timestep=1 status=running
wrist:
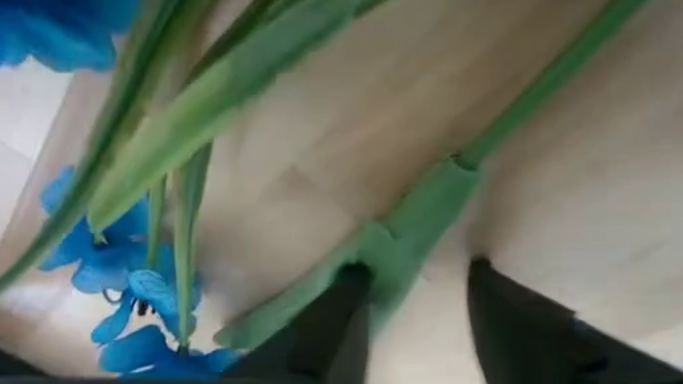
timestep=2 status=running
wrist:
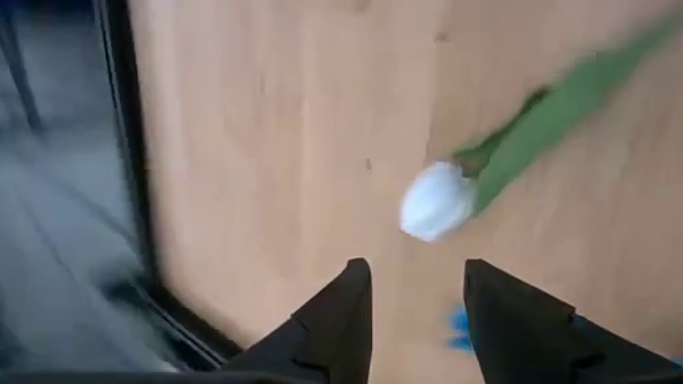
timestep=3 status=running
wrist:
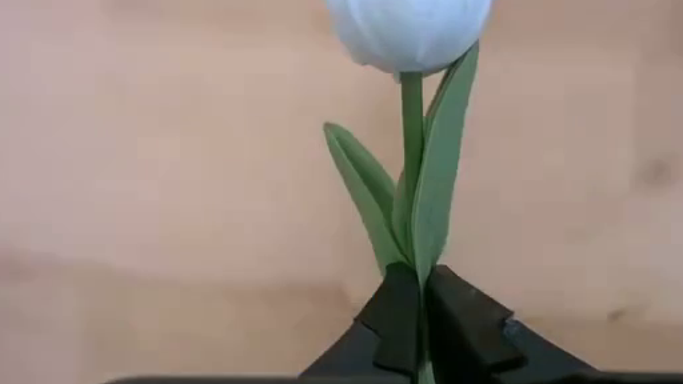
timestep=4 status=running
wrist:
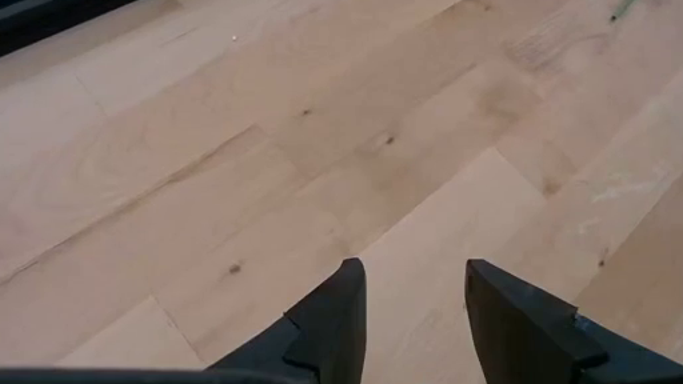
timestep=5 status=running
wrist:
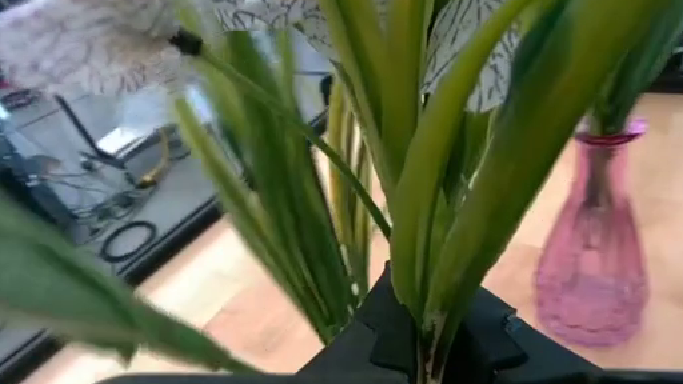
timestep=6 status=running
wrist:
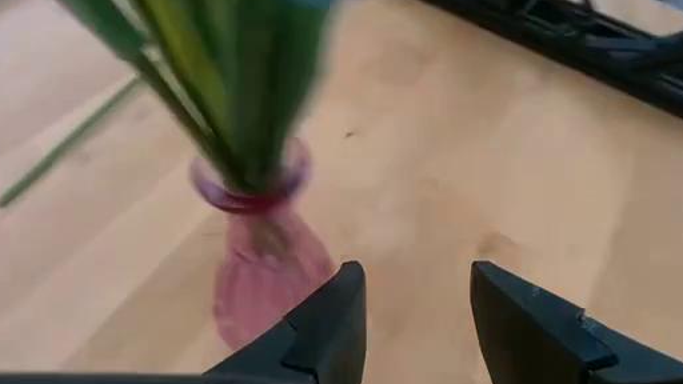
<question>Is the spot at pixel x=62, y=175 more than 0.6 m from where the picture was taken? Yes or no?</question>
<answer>No.</answer>
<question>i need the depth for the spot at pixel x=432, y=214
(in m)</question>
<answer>0.300</answer>
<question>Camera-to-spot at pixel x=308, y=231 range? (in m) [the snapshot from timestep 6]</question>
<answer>0.286</answer>
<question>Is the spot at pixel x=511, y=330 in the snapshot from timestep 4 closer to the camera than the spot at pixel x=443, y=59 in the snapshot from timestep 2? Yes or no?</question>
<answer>Yes.</answer>
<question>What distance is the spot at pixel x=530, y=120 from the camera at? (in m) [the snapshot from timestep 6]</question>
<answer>0.357</answer>
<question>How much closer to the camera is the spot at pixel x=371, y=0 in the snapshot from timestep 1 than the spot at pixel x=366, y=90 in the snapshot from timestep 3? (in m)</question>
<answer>0.096</answer>
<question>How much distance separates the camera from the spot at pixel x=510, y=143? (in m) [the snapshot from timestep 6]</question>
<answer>0.341</answer>
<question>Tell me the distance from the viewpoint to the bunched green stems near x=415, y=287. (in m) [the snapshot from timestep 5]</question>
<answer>0.084</answer>
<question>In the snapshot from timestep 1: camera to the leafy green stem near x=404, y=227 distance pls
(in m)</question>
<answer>0.096</answer>
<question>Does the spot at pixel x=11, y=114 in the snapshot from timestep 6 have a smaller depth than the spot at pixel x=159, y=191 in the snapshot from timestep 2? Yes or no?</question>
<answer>Yes.</answer>
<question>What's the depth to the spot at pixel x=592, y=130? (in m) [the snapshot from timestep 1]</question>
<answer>0.077</answer>
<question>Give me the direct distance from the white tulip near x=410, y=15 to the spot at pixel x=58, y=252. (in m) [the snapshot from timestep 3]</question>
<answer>0.164</answer>
